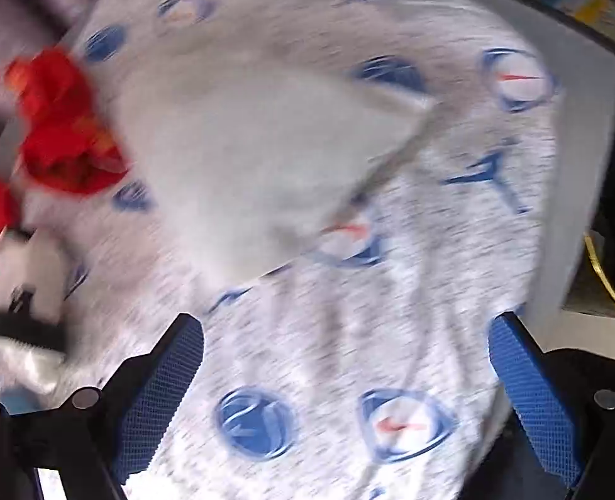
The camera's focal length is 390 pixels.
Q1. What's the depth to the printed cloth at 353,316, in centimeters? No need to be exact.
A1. 18

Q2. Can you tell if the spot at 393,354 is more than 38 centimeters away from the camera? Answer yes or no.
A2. No

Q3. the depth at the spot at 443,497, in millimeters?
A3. 157

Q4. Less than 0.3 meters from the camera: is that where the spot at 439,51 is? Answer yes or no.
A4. Yes

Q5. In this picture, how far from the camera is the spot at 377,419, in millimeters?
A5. 171

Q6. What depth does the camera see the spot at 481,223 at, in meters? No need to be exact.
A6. 0.18

